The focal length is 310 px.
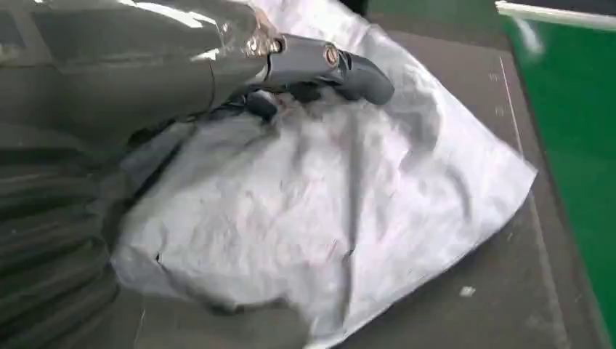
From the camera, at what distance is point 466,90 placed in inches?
8.36
